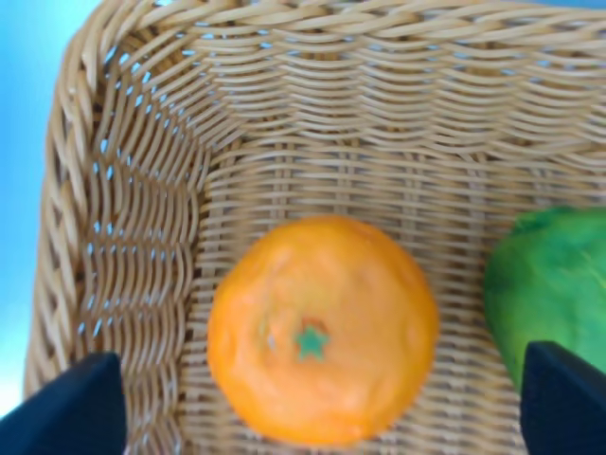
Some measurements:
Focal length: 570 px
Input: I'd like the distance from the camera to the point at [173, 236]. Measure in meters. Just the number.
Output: 0.212
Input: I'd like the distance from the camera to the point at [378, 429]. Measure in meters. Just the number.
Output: 0.171
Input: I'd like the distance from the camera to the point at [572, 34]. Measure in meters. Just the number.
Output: 0.165
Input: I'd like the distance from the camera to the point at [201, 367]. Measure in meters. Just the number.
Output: 0.221
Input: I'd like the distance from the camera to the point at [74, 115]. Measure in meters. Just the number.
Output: 0.165
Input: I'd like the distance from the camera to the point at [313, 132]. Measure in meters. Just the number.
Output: 0.216
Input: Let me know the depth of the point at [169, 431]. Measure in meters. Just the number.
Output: 0.216
